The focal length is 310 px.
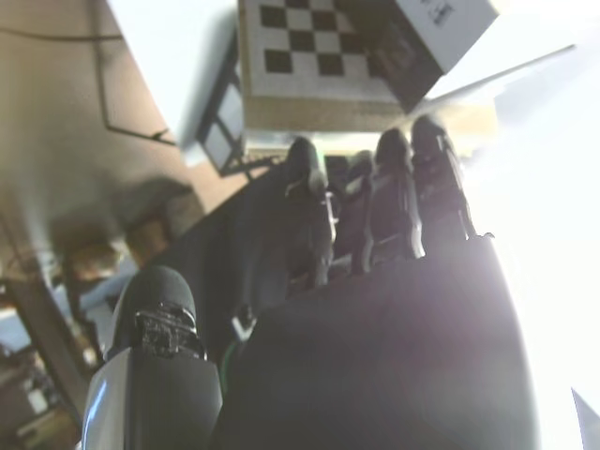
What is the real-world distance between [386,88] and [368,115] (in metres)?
0.024

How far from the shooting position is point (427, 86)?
0.163m

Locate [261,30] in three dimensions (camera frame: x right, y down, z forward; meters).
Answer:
(-0.034, -0.120, 0.176)

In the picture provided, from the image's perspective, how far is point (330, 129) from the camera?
0.172m

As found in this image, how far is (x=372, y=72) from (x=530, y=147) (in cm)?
37.0

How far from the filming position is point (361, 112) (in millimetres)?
179

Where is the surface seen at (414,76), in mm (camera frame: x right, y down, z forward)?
(51, -89, 168)

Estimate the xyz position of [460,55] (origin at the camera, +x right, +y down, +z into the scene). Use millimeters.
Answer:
(64, -84, 140)

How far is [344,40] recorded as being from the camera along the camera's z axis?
18.7cm

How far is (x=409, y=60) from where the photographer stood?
0.165m

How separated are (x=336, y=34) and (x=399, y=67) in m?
0.047

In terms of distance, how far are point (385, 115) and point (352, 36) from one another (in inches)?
2.19

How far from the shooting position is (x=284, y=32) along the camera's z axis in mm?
180

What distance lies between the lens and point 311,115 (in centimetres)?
17.1

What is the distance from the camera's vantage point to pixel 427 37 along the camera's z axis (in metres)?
0.150

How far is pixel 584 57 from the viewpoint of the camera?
348mm
